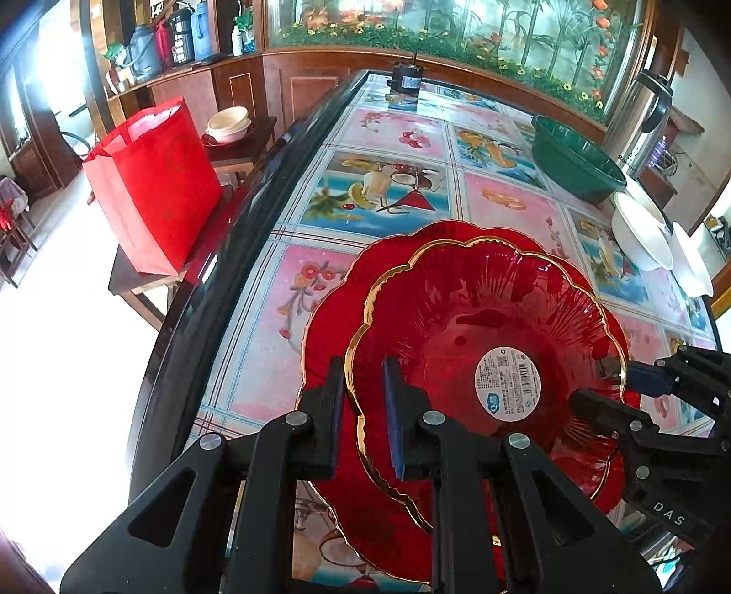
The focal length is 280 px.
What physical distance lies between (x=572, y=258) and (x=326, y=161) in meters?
0.272

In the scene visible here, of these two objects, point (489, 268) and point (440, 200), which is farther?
point (440, 200)

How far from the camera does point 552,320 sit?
149mm

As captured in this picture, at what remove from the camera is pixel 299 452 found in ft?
0.226

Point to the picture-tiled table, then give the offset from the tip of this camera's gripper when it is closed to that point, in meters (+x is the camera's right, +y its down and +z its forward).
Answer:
(389, 192), offset (0.024, -0.132, 0.113)

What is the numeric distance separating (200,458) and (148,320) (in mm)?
794

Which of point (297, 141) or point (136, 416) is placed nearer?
point (136, 416)

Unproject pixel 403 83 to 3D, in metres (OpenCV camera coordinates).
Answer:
(0.077, -0.401, 0.408)

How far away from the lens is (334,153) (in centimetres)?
27.7

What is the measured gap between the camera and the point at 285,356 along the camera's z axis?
158mm

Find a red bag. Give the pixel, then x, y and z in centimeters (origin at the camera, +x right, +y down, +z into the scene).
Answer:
(156, 183), at (-34.2, -19.2, 34.5)

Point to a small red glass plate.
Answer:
(494, 329)

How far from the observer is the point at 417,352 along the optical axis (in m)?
0.142

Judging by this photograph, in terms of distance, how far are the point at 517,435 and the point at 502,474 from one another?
1.3 centimetres

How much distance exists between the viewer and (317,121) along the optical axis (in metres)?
0.315

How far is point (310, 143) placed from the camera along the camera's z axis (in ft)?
0.929

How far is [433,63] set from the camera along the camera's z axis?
33.55 inches

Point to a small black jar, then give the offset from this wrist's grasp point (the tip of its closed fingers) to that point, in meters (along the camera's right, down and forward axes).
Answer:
(407, 82), offset (0.083, -0.436, 0.275)

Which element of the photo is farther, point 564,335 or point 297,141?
point 297,141

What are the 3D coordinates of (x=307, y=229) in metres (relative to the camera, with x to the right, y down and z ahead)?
(-0.043, -0.054, 0.212)

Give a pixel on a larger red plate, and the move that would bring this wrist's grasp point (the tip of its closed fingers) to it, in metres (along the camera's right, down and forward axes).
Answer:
[334, 311], offset (-0.012, -0.029, -0.007)

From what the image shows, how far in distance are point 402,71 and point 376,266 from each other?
1.571ft

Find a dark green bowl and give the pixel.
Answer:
(576, 160)
